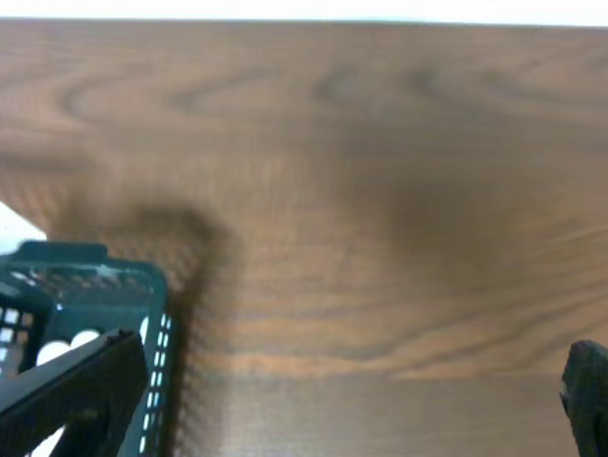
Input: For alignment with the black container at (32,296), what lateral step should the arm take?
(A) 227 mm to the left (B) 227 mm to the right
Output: A
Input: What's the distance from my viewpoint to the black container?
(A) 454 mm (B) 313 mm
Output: B
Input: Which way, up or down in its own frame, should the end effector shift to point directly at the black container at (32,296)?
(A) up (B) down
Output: B
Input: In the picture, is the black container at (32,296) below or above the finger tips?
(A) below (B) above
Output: B
